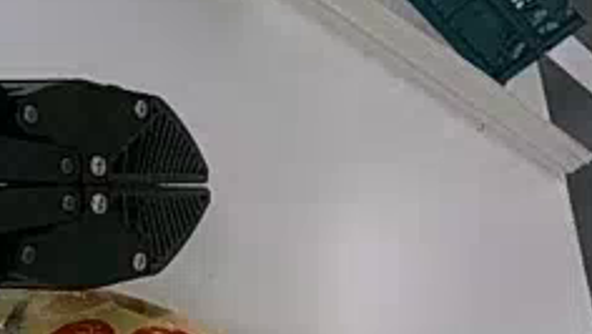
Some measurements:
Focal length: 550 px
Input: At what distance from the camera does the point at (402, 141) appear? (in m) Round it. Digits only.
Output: 0.45
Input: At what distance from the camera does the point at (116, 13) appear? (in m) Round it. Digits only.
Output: 0.34
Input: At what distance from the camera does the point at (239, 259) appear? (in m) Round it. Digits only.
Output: 0.30
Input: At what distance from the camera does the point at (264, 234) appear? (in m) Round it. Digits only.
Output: 0.32
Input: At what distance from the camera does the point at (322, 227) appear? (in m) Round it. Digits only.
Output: 0.35
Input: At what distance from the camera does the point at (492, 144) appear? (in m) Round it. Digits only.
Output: 0.53
